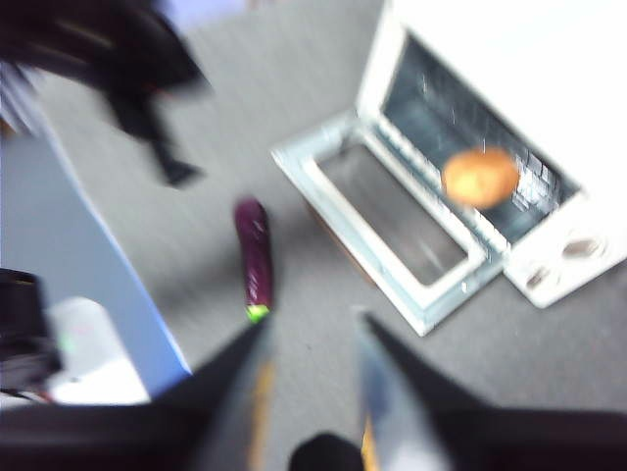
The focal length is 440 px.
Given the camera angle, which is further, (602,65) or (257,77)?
(257,77)

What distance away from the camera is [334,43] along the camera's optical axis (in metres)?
0.769

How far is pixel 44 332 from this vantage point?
1.312 ft

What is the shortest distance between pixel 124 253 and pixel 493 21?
1.718ft

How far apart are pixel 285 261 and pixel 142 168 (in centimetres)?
23.3

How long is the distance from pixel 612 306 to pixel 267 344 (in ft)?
2.158

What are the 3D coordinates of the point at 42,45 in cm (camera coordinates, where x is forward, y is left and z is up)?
(19.7, 12.4, 8.4)

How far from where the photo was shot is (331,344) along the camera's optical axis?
0.526 meters

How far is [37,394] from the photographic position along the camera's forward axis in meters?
0.445

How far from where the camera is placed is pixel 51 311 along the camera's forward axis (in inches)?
19.33

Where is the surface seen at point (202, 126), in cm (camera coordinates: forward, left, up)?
(64.5, 17.4, 15.7)

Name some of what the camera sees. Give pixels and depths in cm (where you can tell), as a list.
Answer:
- oven [460,59]
- potato [478,177]: 49.3 cm

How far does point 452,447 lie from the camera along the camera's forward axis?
0.209 ft

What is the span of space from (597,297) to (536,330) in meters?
0.116

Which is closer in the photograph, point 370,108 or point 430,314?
point 430,314

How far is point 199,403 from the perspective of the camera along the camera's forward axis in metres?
0.077

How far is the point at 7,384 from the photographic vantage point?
0.405 meters
